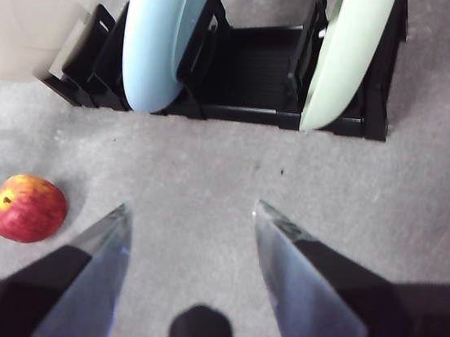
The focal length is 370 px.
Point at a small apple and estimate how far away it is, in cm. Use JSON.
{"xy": [28, 207], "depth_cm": 38.2}
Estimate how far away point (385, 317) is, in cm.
6.0
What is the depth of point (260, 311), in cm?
29.2
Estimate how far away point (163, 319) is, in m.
0.322
